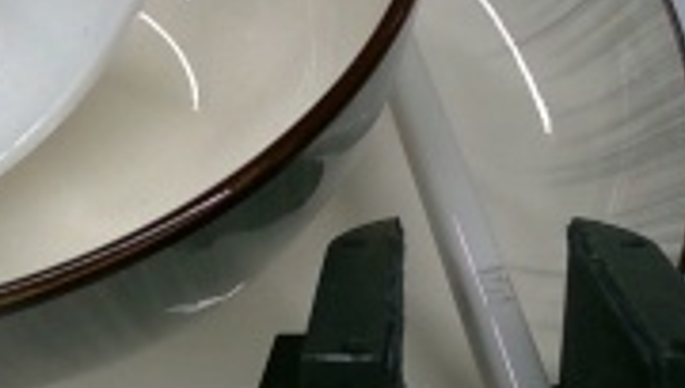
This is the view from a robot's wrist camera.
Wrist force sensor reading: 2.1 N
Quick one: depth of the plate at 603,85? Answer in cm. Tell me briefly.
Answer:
Somewhere near 14.3 cm.
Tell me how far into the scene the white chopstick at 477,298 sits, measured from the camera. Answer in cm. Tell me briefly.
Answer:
Looks like 9.9 cm.
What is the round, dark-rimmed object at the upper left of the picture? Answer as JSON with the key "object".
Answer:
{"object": "bowl or dish"}
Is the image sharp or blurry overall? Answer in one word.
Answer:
Blurry
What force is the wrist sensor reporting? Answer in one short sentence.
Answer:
The wrist sensor is reporting a force of 2.1 N.
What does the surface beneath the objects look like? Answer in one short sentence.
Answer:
It is a smooth, glossy, off-white surface.
